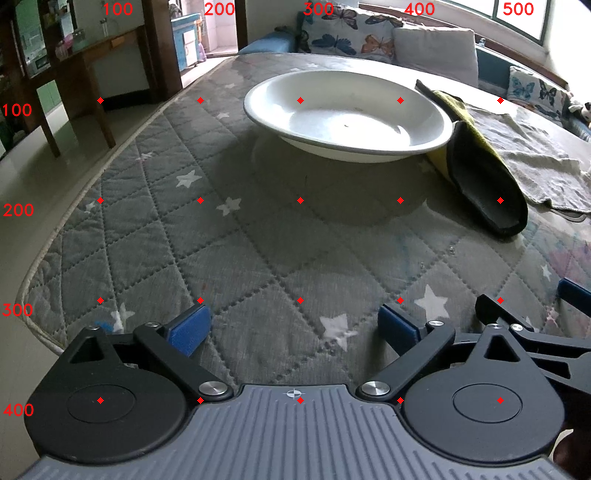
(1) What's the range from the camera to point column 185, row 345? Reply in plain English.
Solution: Measured from the camera, point column 185, row 345 is 117mm away.
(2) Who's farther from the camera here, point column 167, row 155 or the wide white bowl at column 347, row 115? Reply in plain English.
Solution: Measured from the camera, the farther of point column 167, row 155 and the wide white bowl at column 347, row 115 is the wide white bowl at column 347, row 115.
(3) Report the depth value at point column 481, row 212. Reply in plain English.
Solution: Along the camera's viewing axis, point column 481, row 212 is 201mm out.
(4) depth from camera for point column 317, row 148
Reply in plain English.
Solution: The z-distance from the camera to point column 317, row 148 is 229mm.
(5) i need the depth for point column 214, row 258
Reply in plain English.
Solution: The camera is separated from point column 214, row 258 by 188mm.
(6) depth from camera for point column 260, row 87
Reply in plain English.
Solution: The camera is separated from point column 260, row 87 by 289mm.
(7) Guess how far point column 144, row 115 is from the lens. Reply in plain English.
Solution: The photo places point column 144, row 115 at a depth of 1829mm.
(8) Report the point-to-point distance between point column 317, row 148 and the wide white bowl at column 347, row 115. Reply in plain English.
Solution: A string stretched from point column 317, row 148 to the wide white bowl at column 347, row 115 would measure 127mm.
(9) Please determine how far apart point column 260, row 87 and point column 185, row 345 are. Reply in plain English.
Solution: The actual distance between point column 260, row 87 and point column 185, row 345 is close to 289mm.
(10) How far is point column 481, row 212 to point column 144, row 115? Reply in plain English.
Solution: Measured in 3D, the distance from point column 481, row 212 to point column 144, row 115 is 2354mm.
